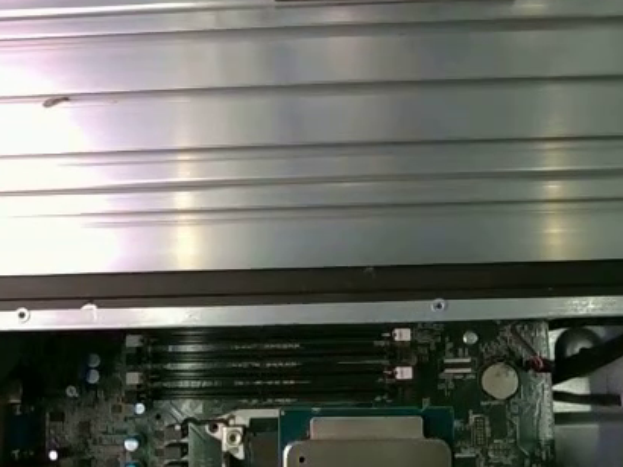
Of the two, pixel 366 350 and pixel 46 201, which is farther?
pixel 46 201

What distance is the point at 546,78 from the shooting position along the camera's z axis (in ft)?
1.22

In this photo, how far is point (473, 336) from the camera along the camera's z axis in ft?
1.10

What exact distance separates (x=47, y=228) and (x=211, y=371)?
5.58 inches

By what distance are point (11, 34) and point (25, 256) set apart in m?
0.15

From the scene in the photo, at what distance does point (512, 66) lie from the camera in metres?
0.37

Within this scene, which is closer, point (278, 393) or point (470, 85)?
point (278, 393)

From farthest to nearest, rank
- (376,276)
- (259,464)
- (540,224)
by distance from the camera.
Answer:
(540,224), (259,464), (376,276)

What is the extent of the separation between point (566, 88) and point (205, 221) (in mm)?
236

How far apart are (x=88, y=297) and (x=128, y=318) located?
0.59 inches

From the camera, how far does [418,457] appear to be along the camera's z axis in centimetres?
14.4

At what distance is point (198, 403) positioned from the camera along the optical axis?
1.107 ft

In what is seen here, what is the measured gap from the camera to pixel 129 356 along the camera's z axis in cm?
33.0

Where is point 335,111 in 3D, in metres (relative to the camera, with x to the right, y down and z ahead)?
(0.015, -0.075, 0.378)

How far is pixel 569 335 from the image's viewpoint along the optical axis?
1.151ft

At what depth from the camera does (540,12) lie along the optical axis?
0.38 meters

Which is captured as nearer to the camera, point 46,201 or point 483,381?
point 483,381

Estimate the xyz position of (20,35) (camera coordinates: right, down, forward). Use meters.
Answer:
(-0.191, -0.129, 0.401)

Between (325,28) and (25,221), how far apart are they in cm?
22.6

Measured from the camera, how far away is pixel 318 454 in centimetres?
14.6

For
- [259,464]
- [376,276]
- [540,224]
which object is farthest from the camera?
[540,224]

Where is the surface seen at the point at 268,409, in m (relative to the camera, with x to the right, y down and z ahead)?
(-0.024, 0.099, 0.335)

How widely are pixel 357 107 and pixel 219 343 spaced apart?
0.17 metres
